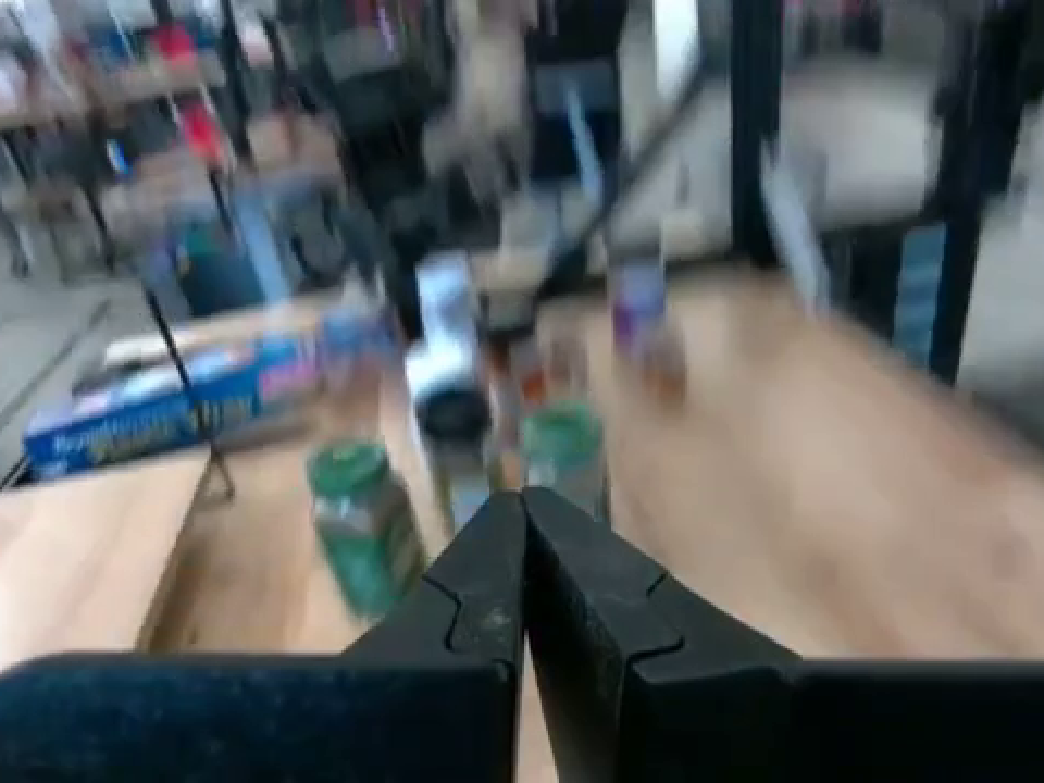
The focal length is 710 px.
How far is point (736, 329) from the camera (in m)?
0.624
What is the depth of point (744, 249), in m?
0.721
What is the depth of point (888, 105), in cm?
73.9
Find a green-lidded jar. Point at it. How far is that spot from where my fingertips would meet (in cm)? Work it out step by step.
Where the fingertips would meet: pixel (524, 520), depth ≈ 11.0 cm
Green-lidded jar: pixel (364, 520), depth ≈ 36.7 cm
Forward = object depth - fingertip depth = 36.7 - 11.0 = 25.7 cm
Right of the fingertips ≈ -6.0 cm
Down from the fingertips ≈ 4.5 cm
Total distance = √(forward² + right² + down²) = √(25.7² + (-6.0)² + 4.5²) = 26.8 cm
